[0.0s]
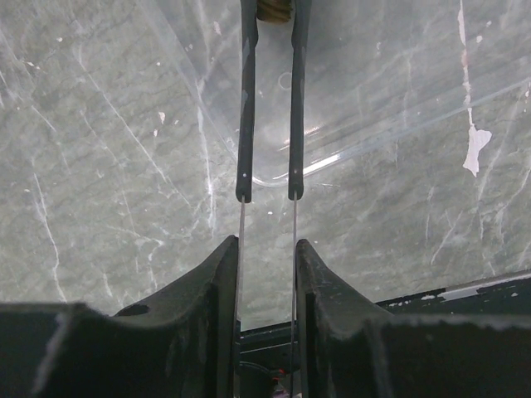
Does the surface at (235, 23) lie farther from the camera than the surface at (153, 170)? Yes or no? no
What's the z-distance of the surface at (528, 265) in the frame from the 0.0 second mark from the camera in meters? 0.282
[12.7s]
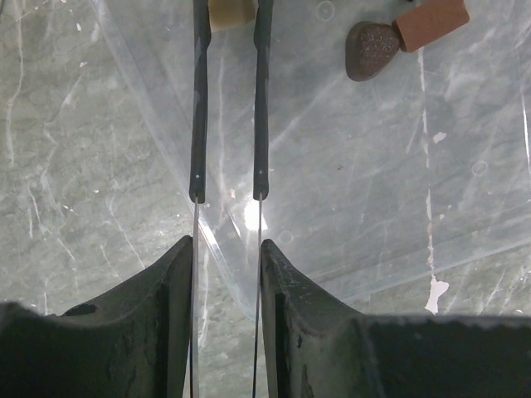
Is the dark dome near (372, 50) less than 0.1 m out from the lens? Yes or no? no
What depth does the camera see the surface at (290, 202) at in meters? 0.258
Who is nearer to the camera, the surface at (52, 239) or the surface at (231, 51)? surface at (231, 51)
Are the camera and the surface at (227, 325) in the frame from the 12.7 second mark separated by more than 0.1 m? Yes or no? yes
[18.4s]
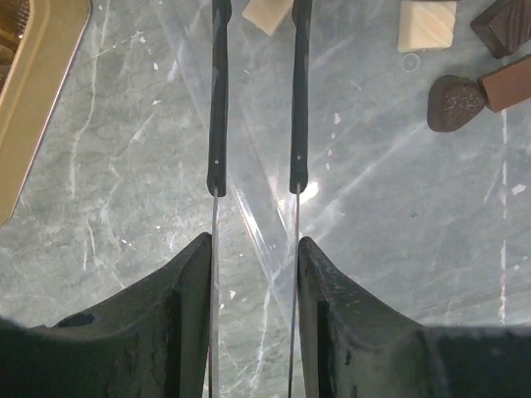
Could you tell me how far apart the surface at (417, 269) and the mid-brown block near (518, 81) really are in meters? 0.138
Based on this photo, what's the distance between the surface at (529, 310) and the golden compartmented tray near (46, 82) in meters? 0.354
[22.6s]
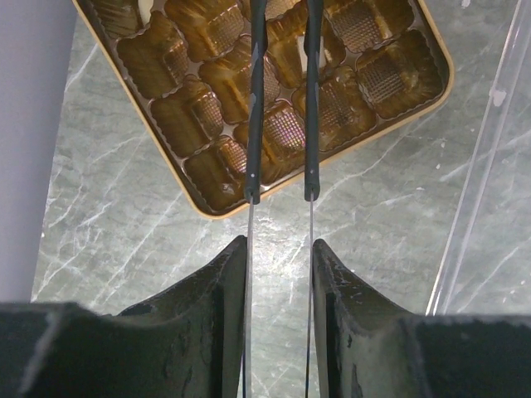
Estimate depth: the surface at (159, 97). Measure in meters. 0.243
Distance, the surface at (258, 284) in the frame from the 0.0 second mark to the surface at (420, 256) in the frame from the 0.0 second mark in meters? 0.136
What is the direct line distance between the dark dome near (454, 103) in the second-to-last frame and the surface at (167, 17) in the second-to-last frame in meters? 0.166
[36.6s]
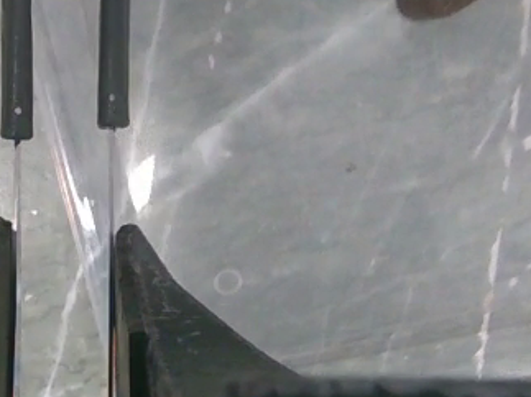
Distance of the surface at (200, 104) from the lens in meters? 0.254
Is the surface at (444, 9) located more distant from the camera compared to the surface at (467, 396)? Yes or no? yes
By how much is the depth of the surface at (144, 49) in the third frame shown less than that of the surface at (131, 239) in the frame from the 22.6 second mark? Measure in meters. 0.084
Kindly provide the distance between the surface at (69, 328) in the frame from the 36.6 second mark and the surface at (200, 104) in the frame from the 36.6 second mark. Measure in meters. 0.106
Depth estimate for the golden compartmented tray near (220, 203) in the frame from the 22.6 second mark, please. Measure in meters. 0.257
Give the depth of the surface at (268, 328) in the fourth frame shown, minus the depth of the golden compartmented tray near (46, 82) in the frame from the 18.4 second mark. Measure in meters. 0.083
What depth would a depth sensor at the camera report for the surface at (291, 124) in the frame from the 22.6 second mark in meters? 0.264
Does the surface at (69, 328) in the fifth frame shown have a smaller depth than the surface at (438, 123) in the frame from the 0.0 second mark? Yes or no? no
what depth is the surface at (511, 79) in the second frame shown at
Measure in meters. 0.236
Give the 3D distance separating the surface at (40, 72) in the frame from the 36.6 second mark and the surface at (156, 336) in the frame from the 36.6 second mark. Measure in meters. 0.174
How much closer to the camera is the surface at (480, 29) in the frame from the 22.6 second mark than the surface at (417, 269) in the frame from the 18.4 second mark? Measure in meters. 0.064
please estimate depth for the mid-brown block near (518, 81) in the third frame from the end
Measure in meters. 0.224
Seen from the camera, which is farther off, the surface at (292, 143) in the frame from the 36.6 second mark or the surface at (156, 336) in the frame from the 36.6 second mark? surface at (292, 143) in the frame from the 36.6 second mark
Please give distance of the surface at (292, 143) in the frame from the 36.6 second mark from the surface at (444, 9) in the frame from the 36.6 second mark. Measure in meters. 0.068
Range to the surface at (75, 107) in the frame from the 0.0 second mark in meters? 0.242
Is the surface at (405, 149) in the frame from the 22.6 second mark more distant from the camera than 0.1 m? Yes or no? yes
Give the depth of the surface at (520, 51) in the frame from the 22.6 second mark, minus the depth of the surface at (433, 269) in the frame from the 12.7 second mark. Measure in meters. -0.059
